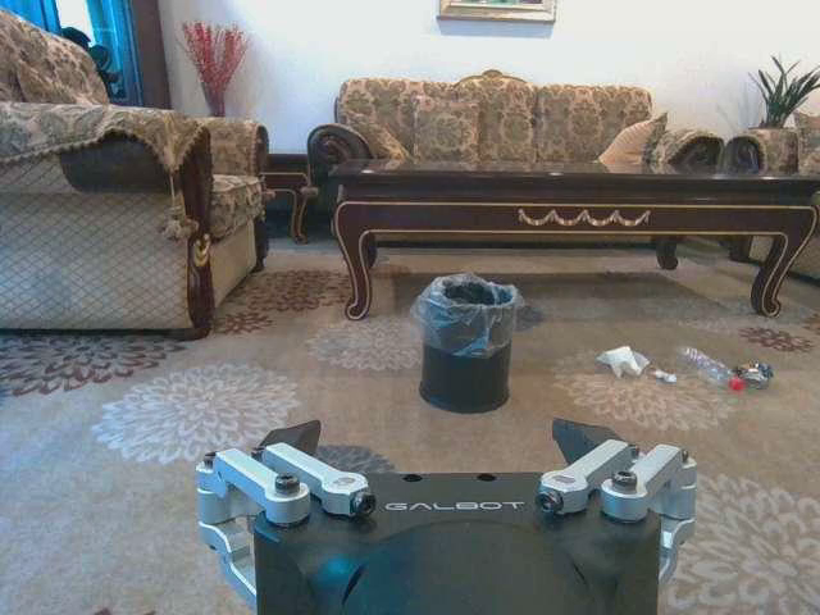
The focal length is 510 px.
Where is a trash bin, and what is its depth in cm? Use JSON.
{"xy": [465, 313], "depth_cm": 110.2}
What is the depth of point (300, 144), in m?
3.487
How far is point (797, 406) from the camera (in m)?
1.237
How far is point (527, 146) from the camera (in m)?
3.305
